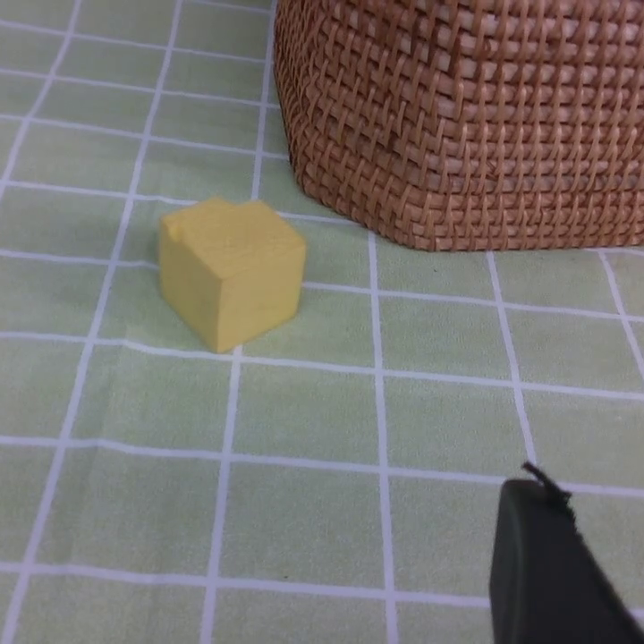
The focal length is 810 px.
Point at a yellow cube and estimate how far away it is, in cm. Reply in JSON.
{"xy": [230, 249], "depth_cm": 25.4}
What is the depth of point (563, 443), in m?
0.271
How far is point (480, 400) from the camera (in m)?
0.279
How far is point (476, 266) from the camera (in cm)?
32.9
